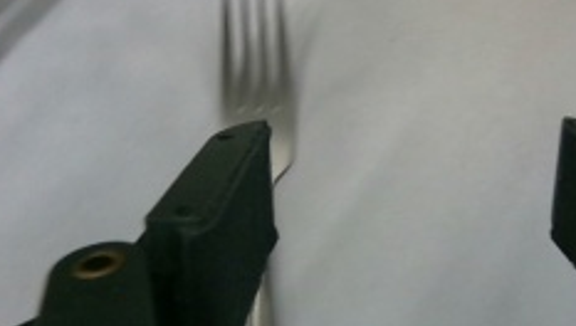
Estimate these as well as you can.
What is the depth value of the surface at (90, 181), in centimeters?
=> 18.3 cm
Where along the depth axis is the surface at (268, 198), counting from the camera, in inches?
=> 4.0 in
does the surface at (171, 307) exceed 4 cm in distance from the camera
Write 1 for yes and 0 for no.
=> 1
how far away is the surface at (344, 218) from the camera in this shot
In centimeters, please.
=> 17.8 cm
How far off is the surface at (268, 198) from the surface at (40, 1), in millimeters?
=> 137 mm
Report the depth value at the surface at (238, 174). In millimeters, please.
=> 85 mm
